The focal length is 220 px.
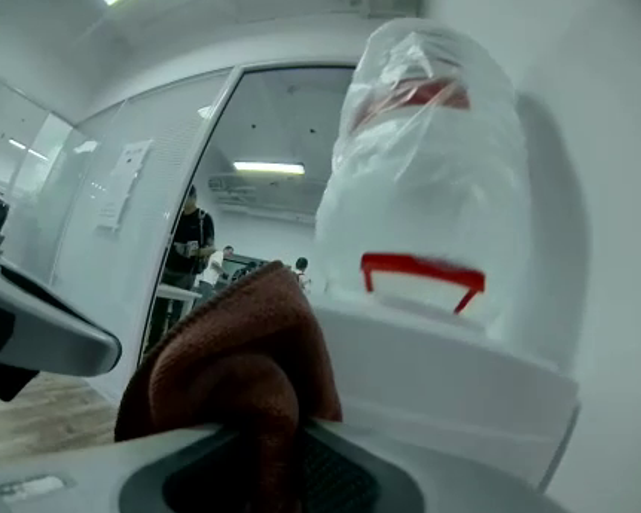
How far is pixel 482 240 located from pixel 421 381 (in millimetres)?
113

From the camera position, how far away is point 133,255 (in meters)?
0.99

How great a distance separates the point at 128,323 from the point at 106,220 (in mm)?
749

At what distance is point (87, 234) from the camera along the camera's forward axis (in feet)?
3.57

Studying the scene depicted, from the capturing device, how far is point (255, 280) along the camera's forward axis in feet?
0.31

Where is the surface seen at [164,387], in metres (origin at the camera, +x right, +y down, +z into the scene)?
(-0.063, 0.052, 0.067)

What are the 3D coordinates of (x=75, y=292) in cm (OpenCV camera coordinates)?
(-165.7, 15.6, 97.7)

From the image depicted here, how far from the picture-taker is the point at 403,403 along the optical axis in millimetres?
108

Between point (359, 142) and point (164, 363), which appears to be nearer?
point (164, 363)

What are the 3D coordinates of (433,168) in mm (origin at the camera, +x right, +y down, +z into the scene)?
(91, -72, 177)

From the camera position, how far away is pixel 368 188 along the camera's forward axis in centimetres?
21.3

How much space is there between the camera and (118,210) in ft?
3.61

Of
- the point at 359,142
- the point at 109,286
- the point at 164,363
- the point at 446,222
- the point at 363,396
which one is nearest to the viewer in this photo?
the point at 164,363

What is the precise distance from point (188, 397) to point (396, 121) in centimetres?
27.1

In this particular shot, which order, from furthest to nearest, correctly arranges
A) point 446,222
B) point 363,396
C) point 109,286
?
point 109,286 → point 446,222 → point 363,396

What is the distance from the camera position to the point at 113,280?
96.6cm

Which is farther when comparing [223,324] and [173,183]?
[173,183]

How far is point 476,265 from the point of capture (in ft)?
0.51

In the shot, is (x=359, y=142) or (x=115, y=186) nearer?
(x=359, y=142)

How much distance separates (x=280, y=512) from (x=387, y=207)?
22.2cm

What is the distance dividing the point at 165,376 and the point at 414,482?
0.310 ft

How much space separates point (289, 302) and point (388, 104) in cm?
23.9

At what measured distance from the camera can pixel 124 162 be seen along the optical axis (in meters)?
1.22
